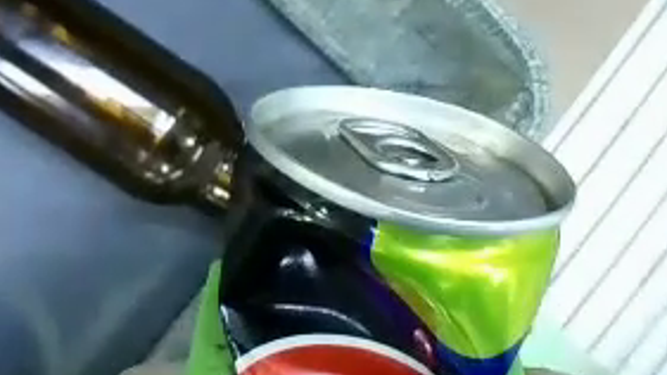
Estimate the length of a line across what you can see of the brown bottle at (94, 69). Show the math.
Physical size ≈ 5.1 cm
Edge pixels: (48, 141), (125, 24)
Apparent size = √((125 - 48)² + (141 - 24)²) = 140 px
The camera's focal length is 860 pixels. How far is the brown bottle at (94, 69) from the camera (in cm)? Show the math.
Depth = focal length × physical size / apparent size = 860 × 5.1 / 140 = 31.3 cm
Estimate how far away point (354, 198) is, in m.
0.119
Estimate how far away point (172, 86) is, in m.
0.311
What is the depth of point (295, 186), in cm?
12.4
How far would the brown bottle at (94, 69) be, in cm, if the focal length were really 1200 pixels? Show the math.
Depth = focal length × physical size / apparent size = 1200 × 5.1 / 140 = 43.7 cm
